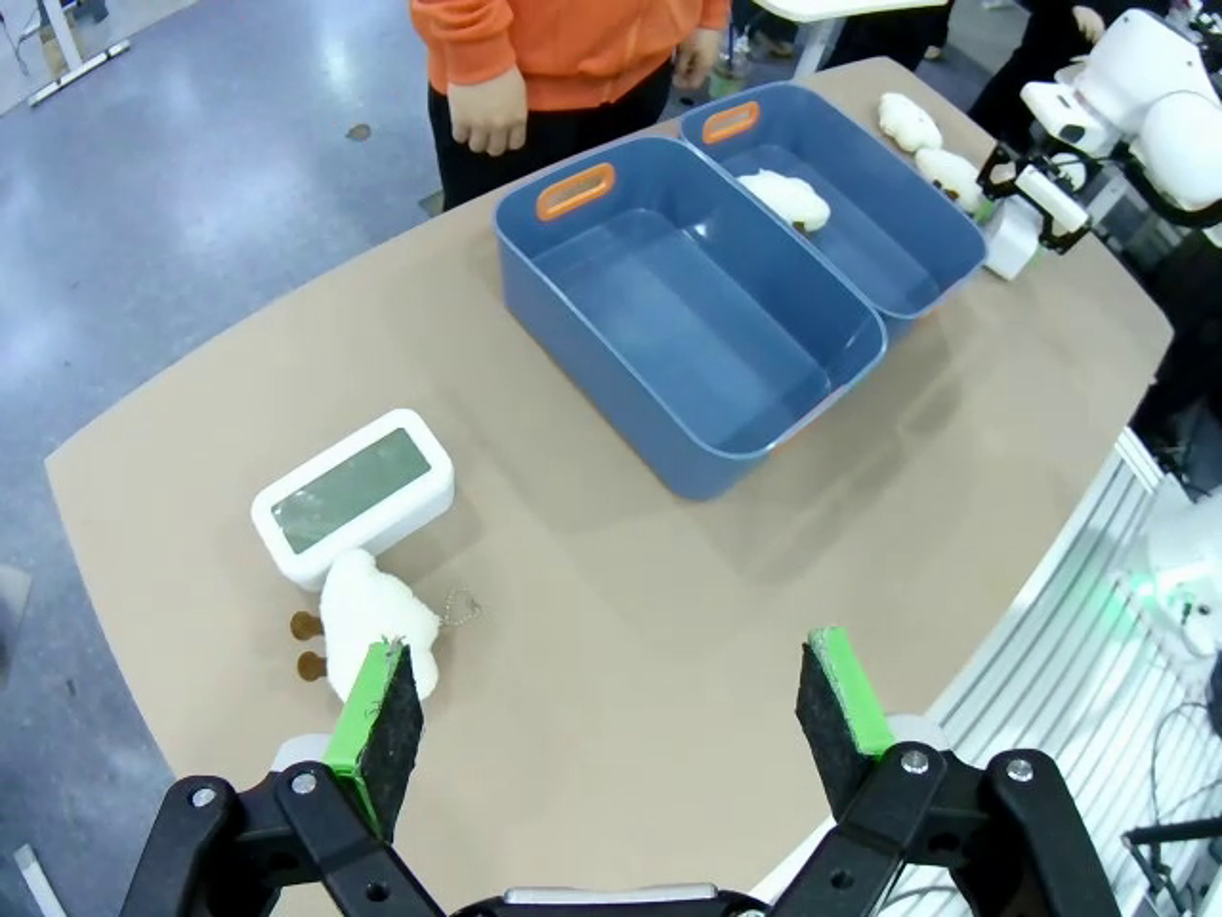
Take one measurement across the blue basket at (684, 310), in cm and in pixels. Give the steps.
Actual size ≈ 29.1 cm
Edge pixels: (562, 166), (798, 429)
Apparent size = sqrt((798 - 562)^2 + (429 - 166)^2) = 353 px
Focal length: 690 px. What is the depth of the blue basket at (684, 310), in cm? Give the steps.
Distance from the camera = focal length * actual size / apparent size = 690 * 29.1 / 353 = 56.9 cm
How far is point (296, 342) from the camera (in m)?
0.529
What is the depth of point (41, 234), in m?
1.572
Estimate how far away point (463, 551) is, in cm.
48.1
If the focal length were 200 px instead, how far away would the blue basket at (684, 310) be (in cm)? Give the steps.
Distance from the camera = focal length * actual size / apparent size = 200 * 29.1 / 353 = 16.5 cm
